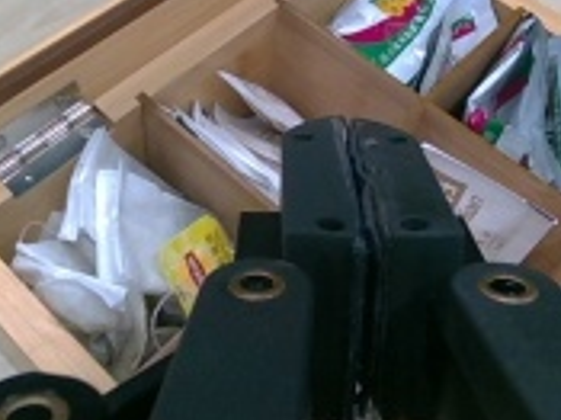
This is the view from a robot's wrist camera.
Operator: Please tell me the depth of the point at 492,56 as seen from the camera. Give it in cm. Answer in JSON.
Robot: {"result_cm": 27.0}
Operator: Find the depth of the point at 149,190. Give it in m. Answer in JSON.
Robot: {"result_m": 0.226}
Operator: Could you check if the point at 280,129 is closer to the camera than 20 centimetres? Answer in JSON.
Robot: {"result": false}
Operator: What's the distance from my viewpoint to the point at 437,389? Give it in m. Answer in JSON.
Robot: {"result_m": 0.084}
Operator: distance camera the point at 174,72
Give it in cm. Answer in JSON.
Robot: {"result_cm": 24.2}
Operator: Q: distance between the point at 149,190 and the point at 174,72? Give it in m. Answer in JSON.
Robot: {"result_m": 0.045}
